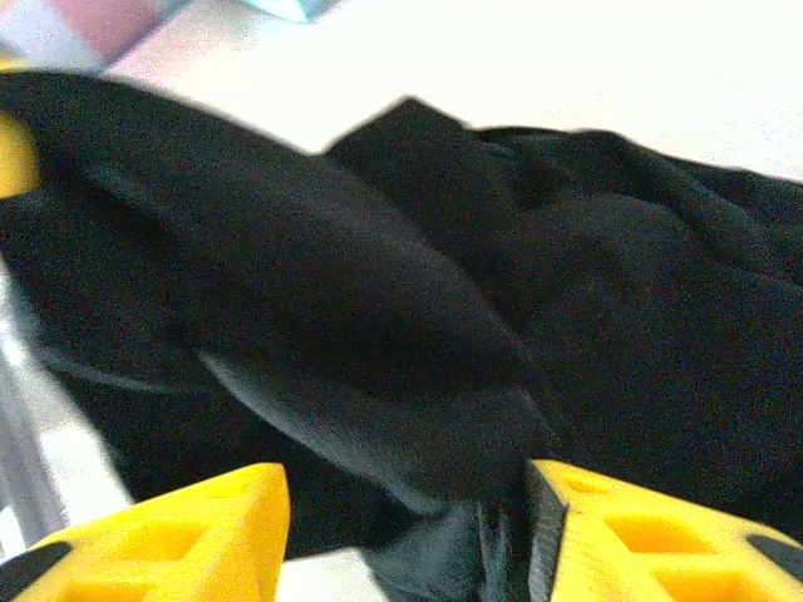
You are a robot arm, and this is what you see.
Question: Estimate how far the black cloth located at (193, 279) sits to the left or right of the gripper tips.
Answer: 50 mm to the left

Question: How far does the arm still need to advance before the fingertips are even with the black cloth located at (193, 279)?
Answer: 39 mm

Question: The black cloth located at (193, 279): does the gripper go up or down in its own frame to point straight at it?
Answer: up

